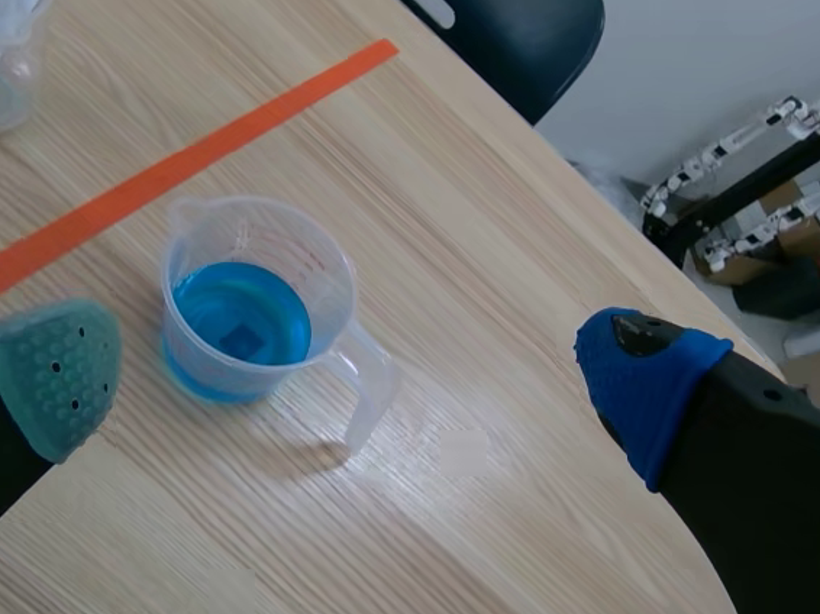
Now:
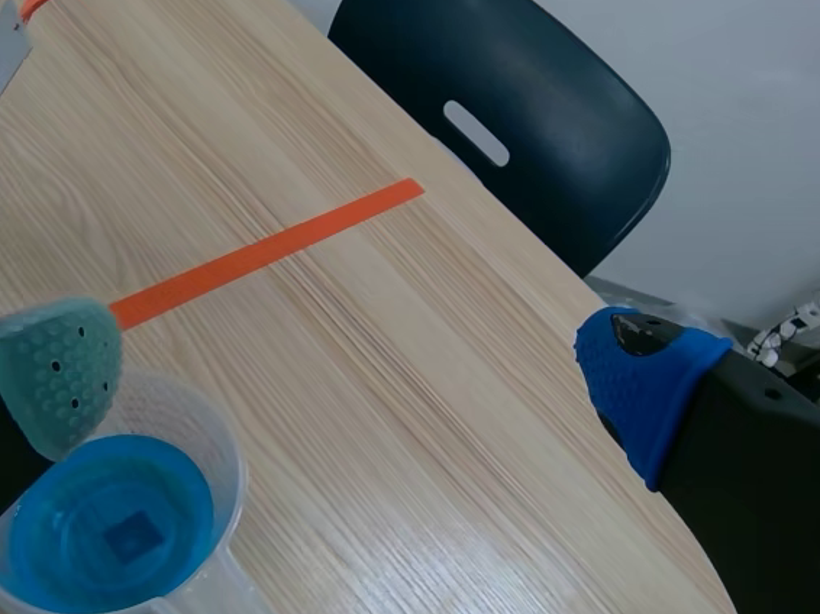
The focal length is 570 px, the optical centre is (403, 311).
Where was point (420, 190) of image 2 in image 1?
[395, 50]
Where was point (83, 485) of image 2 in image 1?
[198, 304]
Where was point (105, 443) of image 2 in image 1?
[212, 269]
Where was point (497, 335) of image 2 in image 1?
[476, 179]
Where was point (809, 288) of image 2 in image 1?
[693, 144]
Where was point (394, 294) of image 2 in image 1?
[391, 146]
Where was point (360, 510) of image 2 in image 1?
[397, 317]
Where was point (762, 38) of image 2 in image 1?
out of view
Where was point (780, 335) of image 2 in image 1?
[667, 188]
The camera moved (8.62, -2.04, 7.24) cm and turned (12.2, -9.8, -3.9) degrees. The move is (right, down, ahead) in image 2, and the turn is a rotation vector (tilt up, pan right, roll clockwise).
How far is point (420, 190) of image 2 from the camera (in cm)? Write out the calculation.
In image 1: (395, 50)
Lens distortion: small
Corrected for the turn = (395, 50) rotated by (-12.2, 9.8, 3.9) degrees = (504, 186)
Disparity in x = 504 - 420 = 84 px
Pixels from centre = 504 - 403 = 101 px
Depth = (focal length * move right - pixels from centre * move ahead) / disparity = (570 * 8.62 - 101 * 7.24) / 84 = (4913.4 - 731.24) / 84 = 4182.16 / 84 = 49.8 cm
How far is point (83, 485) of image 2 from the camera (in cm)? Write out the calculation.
In image 1: (198, 304)
Lens distortion: small
Corrected for the turn = (198, 304) rotated by (-12.2, 9.8, 3.9) degrees = (297, 414)
Disparity in x = 297 - 83 = 214 px
Pixels from centre = 297 - 403 = -106 px
Depth = (focal length * move right - pixels from centre * move ahead) / disparity = (570 * 8.62 - (-106) * 7.24) / 214 = (4913.4 - (-767.44)) / 214 = 5680.84 / 214 = 26.5 cm
